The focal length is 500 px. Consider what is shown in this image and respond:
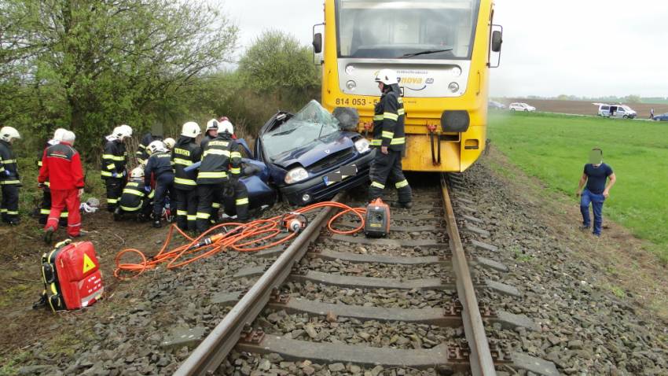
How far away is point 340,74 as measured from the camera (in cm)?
828

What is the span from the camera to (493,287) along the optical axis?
13.9ft

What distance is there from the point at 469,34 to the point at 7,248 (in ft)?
25.0

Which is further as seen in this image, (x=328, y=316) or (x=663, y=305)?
(x=663, y=305)

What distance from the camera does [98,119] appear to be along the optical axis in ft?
40.4

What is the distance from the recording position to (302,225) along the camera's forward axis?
579 centimetres

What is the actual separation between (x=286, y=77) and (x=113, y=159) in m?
19.0

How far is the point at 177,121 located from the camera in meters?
15.6

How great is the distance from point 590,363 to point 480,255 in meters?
1.94

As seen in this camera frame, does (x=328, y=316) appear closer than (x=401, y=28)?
Yes

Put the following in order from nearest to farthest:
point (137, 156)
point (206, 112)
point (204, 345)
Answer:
1. point (204, 345)
2. point (137, 156)
3. point (206, 112)

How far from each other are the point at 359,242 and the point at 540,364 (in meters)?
2.63

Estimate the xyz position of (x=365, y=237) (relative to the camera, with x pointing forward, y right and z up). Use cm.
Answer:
(575, 37, -57)

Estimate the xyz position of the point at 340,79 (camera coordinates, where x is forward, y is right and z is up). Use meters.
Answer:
(8.30, 0.11, 1.81)

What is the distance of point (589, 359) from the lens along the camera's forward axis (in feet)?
11.1

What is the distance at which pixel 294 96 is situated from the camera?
2645 centimetres

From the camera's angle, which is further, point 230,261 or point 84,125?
point 84,125

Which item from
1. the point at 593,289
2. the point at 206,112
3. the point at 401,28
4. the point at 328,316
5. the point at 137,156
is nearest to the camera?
the point at 328,316

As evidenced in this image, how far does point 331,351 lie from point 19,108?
888 cm

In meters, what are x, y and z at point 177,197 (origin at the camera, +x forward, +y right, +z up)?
(7.55, -2.37, -0.14)

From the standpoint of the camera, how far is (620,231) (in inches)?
431

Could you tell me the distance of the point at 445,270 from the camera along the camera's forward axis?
4.66 metres

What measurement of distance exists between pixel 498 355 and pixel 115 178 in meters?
7.52
